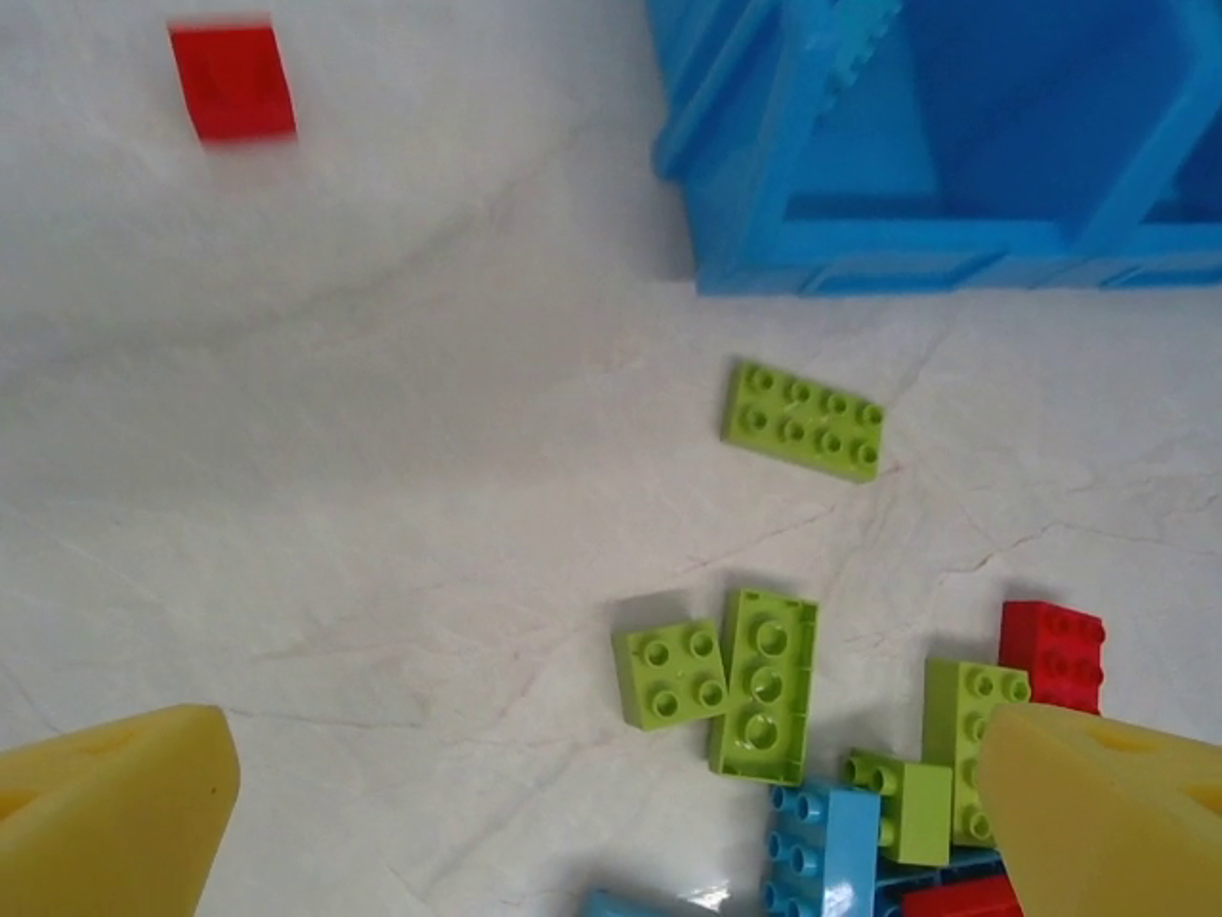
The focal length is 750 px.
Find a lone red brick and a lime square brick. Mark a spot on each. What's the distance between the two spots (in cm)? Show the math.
Lone red brick: at (231, 81), depth ≈ 24.1 cm
Lime square brick: at (669, 673), depth ≈ 24.6 cm
Difference across the image ≈ 24.0 cm
Depth difference = 24.6 - 24.1 = 0.5 cm
Distance = √(difference across the image² + depth difference²) = √(24.0² + 0.5²) = 24.0 cm
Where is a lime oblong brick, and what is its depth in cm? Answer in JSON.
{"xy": [764, 684], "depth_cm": 26.8}
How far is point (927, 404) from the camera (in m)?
0.319
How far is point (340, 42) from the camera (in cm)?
27.9
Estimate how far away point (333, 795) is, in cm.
22.9
